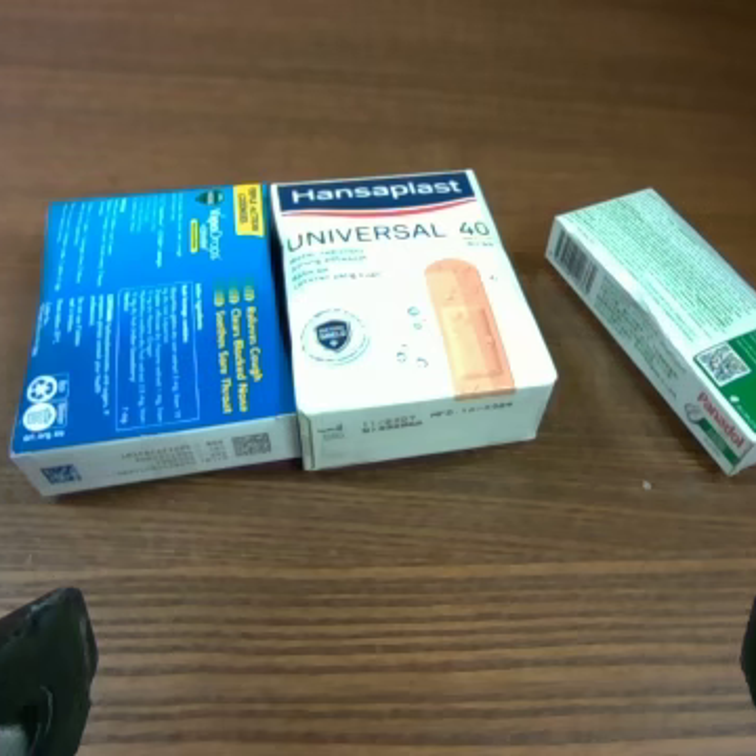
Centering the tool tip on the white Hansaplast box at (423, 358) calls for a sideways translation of 0.5 centimetres left.
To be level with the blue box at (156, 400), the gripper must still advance 10.9 centimetres.
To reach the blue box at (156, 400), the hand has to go left.
